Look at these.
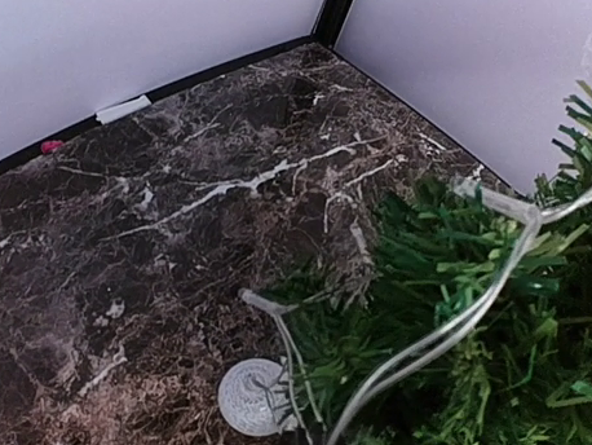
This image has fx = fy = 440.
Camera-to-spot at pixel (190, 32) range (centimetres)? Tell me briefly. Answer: 46.0 cm from the camera.
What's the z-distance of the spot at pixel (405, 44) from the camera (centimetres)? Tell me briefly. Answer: Approximately 60.9 cm.
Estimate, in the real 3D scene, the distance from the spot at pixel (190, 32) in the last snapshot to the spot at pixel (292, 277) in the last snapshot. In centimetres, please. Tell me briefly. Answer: Around 30.7 cm, point to point.
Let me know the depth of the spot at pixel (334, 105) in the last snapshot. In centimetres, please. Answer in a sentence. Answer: I'd estimate 52.2 cm.
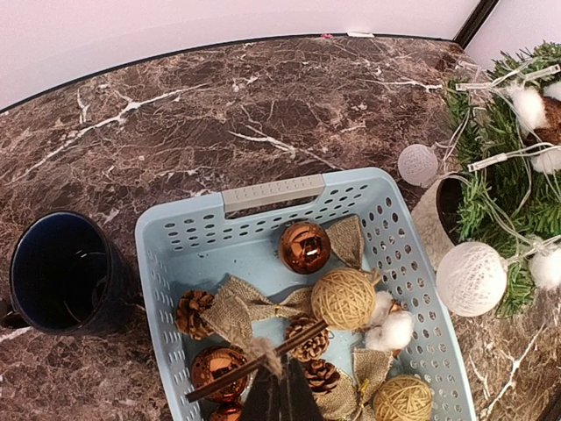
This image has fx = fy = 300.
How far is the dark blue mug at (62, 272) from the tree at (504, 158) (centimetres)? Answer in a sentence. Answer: That's roughly 36.5 cm.
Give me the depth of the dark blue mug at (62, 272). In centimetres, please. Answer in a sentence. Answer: Its depth is about 22.3 cm.
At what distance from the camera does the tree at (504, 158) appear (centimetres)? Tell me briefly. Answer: Roughly 16.1 cm.
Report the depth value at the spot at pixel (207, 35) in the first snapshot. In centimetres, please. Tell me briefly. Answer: Approximately 48.5 cm.
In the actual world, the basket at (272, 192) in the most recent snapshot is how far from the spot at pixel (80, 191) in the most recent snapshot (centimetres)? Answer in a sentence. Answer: I get 21.6 cm.
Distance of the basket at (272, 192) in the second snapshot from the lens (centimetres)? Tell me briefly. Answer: Around 21.9 cm.
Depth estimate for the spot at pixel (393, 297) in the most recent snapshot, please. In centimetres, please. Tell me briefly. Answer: About 25.8 cm.
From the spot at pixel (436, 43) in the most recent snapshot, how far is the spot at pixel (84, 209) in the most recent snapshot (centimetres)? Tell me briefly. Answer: Somewhere around 74.7 cm.
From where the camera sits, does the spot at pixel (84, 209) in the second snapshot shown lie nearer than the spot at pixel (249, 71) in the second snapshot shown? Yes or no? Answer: yes
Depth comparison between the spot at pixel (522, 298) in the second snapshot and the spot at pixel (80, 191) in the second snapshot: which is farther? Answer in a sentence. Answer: My answer is the spot at pixel (80, 191) in the second snapshot.
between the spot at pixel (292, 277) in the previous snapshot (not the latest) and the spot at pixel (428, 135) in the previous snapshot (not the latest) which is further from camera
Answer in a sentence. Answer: The more distant is the spot at pixel (428, 135) in the previous snapshot (not the latest).
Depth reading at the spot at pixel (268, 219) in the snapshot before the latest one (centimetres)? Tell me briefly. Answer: Roughly 38.8 cm.
